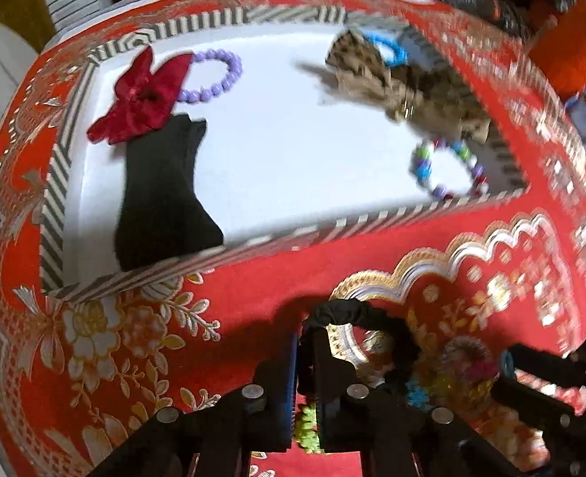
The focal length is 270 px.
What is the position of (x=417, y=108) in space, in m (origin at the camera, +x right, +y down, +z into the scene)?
(0.097, -0.106, 0.185)

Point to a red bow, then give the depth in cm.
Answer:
(141, 98), 13.3 cm

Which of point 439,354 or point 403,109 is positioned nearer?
point 439,354

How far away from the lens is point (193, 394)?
0.394ft

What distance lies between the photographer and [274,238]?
115 millimetres

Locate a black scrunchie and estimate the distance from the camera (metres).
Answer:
(363, 320), 0.140 metres

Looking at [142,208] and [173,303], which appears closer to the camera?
[142,208]

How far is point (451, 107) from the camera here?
0.167 m

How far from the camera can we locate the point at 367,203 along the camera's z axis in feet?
0.546

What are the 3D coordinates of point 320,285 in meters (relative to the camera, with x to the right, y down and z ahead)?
(0.015, 0.026, 0.148)

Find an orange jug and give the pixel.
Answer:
(581, 49)

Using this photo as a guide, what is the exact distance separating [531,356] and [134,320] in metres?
0.227

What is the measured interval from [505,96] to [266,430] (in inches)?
18.30

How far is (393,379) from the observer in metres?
0.129

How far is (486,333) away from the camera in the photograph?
15.0cm

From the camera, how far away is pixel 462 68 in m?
0.266

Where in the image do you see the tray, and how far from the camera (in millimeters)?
(261, 245), 117 millimeters

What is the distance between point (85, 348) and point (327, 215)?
0.555 ft

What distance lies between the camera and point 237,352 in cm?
13.1

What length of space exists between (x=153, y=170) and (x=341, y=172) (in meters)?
0.113

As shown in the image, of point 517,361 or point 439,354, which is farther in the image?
point 439,354
